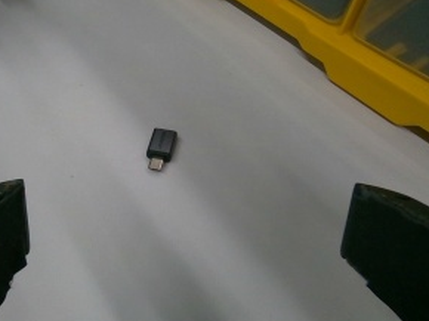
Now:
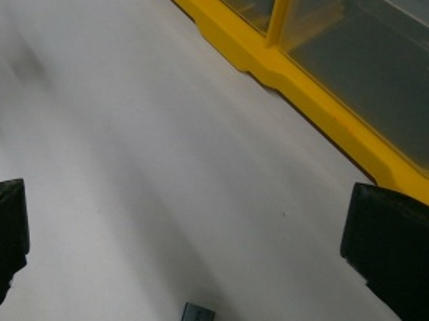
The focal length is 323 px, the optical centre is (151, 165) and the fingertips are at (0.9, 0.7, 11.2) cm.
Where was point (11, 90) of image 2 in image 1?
[1, 16]
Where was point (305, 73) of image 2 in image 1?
out of view
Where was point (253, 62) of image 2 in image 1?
out of view
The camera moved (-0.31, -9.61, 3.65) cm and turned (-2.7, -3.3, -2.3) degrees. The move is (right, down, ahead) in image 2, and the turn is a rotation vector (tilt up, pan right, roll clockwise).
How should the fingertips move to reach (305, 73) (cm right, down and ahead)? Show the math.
In image 1: out of view, so can't triangulate
Estimated depth ≈ 18.8 cm
Right of the camera = (x − centre x) × depth / focal length = (305 − 151) × 18.8 / 323 = 9.0 cm
Down from the camera = (y − centre y) × depth / focal length = (73 − 165) × 18.8 / 323 = -5.4 cm
Offset = (right, down, depth) − fingertips = (9.0, -5.4, 18.8) − (0.9, 0.7, 11.2) = (8.1, -6.1, 7.6) cm
Would the fingertips close on that exact spot? no
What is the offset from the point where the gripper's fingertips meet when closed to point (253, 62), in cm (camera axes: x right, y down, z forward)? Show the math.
In image 1: out of view, so can't triangulate
Estimated depth ≈ 20.6 cm
Right of the camera = (x − centre x) × depth / focal length = (253 − 151) × 20.6 / 323 = 6.5 cm
Down from the camera = (y − centre y) × depth / focal length = (62 − 165) × 20.6 / 323 = -6.6 cm
Offset = (right, down, depth) − fingertips = (6.5, -6.6, 20.6) − (0.9, 0.7, 11.2) = (5.6, -7.3, 9.4) cm
Would the fingertips close on that exact spot? no
